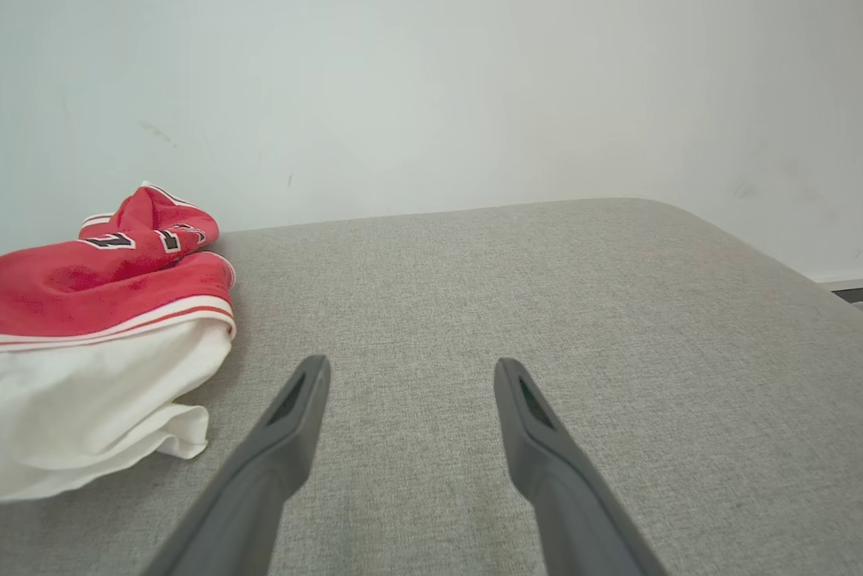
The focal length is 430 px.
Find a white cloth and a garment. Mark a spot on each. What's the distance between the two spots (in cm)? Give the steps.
White cloth: at (27, 421), depth ≈ 14.1 cm
Garment: at (3, 389), depth ≈ 13.9 cm
Offset in the image plane ≈ 1.3 cm
Depth offset = 14.1 − 13.9 = 0.2 cm
Total distance = √(offset in the image plane² + depth offset²) = √(1.3² + 0.2²) = 1.3 cm
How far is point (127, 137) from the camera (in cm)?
55.6
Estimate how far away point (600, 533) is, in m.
0.066
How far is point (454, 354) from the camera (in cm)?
23.3
